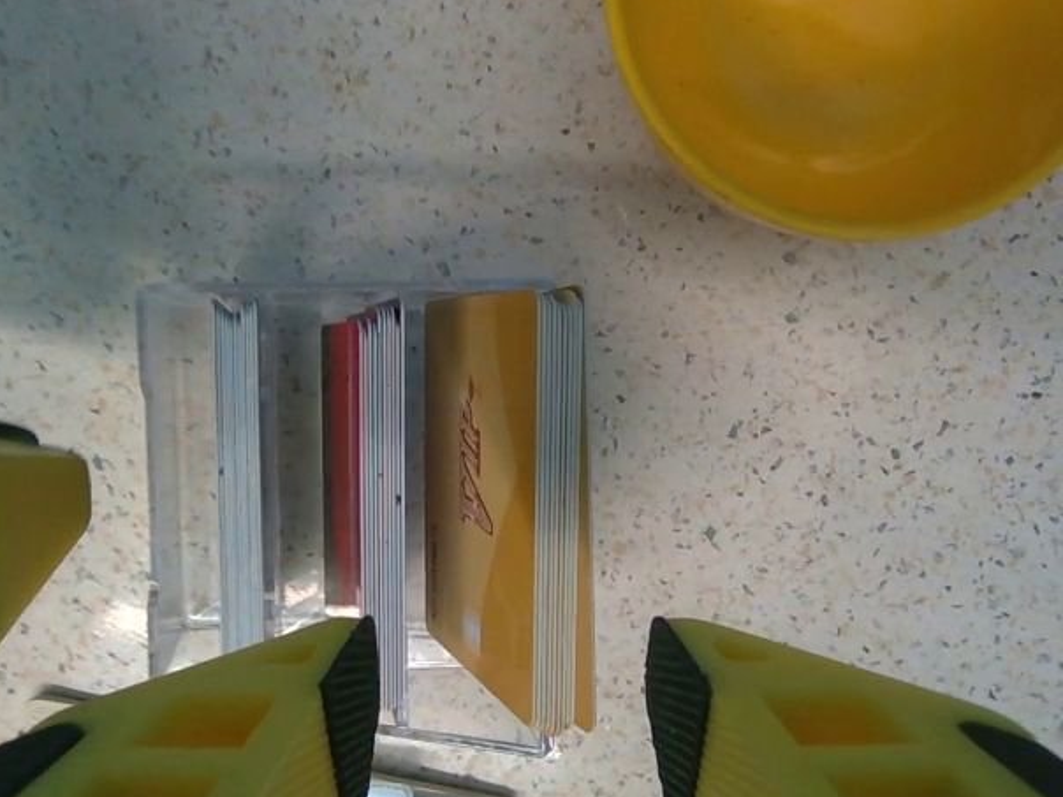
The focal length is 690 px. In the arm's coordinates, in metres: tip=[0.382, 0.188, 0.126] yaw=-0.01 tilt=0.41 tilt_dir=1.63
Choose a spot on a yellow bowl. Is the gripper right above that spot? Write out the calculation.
Yellow bowl: pixel (854, 102)
Where the gripper would land: (517, 565)
Gap right in the image ≈ 0.092 m
Gap up in the image ≈ 0.109 m
Image right, in the arm's axes = (cos(yaw), sin(yaw)) = (cos(-0.01), sin(-0.01)) = (1.000, -0.010)
Image up, in the arm's axes = (-sin(yaw), cos(yaw)) = (0.010, 1.000)
Move = gap right × image right + gap up × image up = 0.092 × (1.000, -0.010) + 0.109 × (0.010, 1.000) = (0.093, 0.108) m
New position = tip + move = (0.382, 0.188) + (0.093, 0.108) = (0.475, 0.296) m
Distance to move = √(0.093² + 0.108²) = 0.143 m
Lined up (within 0.02 m)? 0.143 ≥ 0.02, so no
